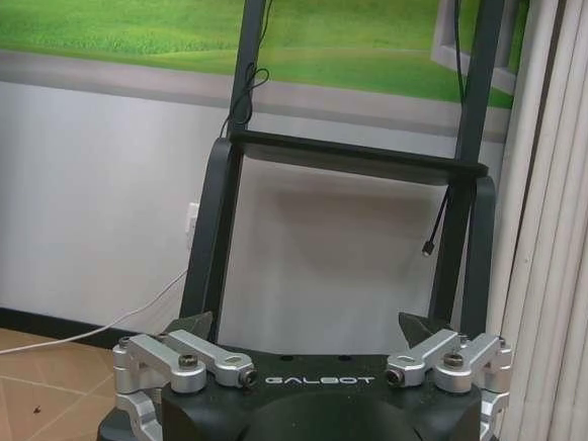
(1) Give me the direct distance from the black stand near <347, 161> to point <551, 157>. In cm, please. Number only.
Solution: 43.1
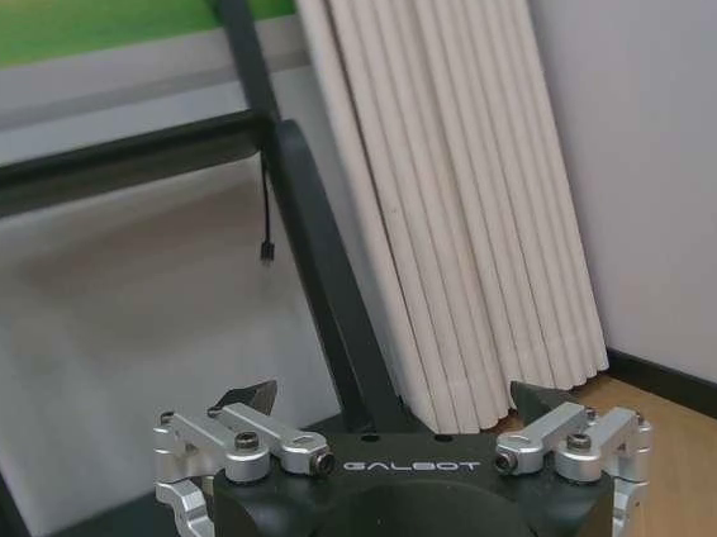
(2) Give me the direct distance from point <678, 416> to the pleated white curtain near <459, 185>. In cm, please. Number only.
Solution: 50.2
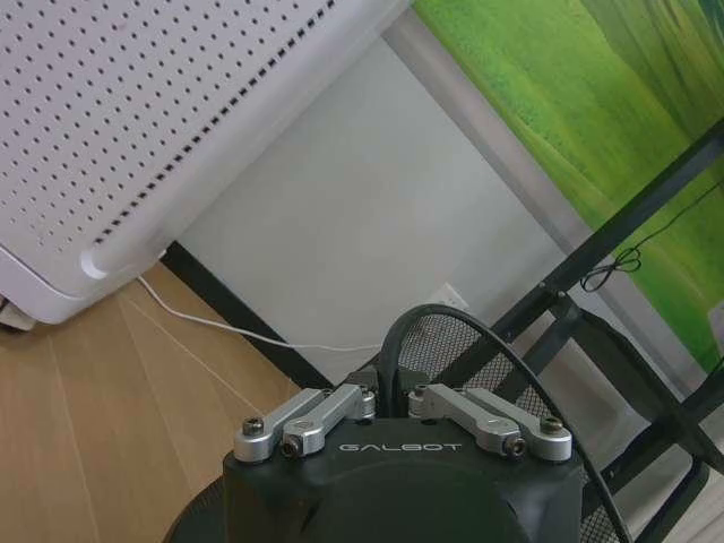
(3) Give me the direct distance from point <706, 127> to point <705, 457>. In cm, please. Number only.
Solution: 74.6
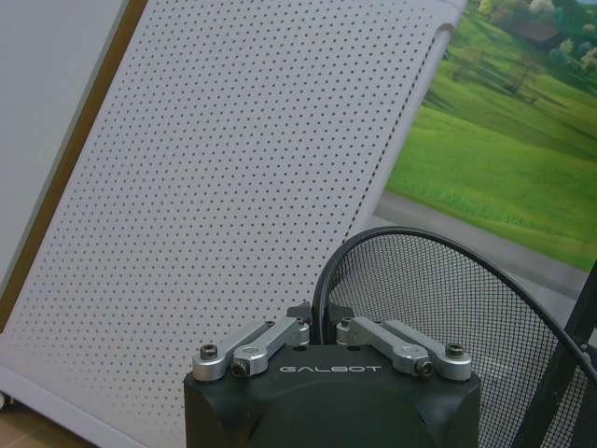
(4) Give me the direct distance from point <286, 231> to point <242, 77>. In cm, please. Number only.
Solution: 31.5
